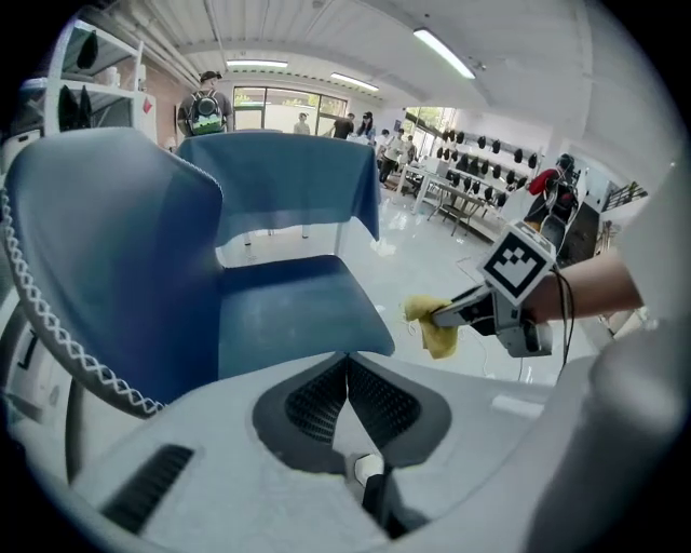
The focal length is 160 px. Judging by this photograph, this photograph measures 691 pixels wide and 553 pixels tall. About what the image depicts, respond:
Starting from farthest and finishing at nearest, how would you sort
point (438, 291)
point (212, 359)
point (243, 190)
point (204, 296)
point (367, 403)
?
point (438, 291), point (243, 190), point (204, 296), point (212, 359), point (367, 403)

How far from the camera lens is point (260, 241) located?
131.3 centimetres

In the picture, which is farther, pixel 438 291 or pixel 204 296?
pixel 438 291

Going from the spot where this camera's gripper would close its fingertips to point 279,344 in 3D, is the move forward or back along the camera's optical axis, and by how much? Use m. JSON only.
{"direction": "forward", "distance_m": 0.191}

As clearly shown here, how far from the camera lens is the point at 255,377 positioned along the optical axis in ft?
0.23

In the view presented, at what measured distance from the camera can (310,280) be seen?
0.45 meters

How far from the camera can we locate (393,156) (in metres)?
3.67

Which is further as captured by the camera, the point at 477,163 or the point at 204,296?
the point at 477,163

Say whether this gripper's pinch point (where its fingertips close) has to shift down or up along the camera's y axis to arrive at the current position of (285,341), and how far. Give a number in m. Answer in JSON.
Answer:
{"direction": "down", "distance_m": 0.085}

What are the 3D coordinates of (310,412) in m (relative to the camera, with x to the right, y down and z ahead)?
(-0.019, 0.071, 0.068)

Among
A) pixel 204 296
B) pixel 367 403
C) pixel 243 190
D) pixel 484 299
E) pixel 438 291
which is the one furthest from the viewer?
pixel 438 291

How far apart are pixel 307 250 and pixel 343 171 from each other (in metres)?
0.89

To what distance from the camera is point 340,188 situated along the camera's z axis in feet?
1.85

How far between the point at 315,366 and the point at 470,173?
13.370 feet

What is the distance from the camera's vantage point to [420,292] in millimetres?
1159

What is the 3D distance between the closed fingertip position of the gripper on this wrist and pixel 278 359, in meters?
0.24

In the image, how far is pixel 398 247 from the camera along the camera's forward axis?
1.64 m

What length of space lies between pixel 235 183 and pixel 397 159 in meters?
4.69

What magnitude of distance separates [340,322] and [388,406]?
0.31 m

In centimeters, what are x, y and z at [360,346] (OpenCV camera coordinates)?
(2.9, 15.6, 33.3)

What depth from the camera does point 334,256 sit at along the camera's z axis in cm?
56.4

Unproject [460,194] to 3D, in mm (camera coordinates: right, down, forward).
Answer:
(1765, -1229, 2080)

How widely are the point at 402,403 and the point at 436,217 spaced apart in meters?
3.48

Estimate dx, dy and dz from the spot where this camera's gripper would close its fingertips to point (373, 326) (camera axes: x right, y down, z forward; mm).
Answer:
(55, 73, 266)

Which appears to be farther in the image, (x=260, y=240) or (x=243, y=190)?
(x=260, y=240)

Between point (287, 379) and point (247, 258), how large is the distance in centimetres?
128.5

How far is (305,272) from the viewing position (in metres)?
0.47
